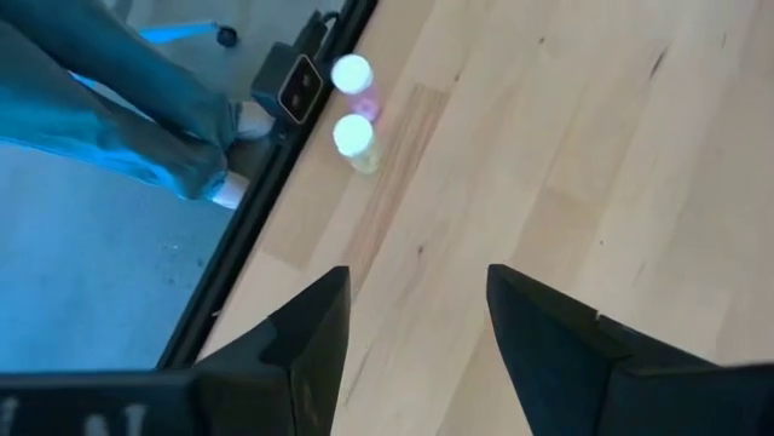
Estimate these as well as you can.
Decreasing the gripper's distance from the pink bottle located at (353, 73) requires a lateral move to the left.
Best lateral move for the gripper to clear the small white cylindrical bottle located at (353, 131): right.
